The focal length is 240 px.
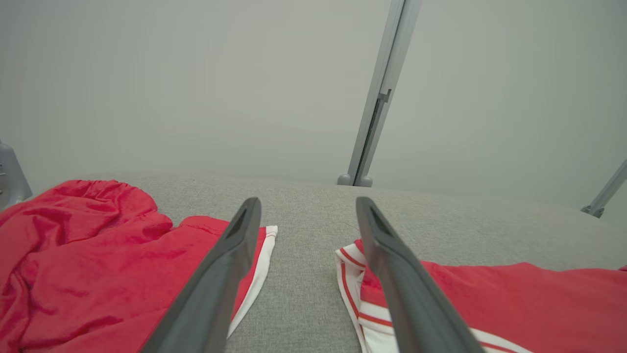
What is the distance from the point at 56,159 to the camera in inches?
24.60

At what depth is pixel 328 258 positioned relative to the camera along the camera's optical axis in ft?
0.80

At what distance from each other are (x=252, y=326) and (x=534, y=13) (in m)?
0.89

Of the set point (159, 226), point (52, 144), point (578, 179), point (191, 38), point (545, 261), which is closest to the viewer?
point (159, 226)

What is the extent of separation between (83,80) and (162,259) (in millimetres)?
621

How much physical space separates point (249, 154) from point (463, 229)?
1.802 feet

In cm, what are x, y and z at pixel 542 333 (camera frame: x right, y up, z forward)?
(17.8, -11.4, 17.9)

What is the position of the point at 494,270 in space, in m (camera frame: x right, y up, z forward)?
(0.180, -0.084, 0.238)

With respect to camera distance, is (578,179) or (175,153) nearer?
(175,153)

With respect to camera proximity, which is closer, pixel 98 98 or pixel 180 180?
pixel 180 180

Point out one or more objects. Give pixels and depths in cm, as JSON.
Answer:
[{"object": "crumpled red garment", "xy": [73, 255], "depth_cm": 17.0}]

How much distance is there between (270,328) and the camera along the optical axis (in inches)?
6.89

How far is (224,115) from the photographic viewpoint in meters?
0.62

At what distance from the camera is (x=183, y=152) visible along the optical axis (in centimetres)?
65.8

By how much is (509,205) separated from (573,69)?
531 millimetres

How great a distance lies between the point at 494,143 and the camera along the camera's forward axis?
733mm

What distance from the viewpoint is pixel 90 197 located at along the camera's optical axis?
261mm

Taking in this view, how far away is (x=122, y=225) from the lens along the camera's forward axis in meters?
0.21
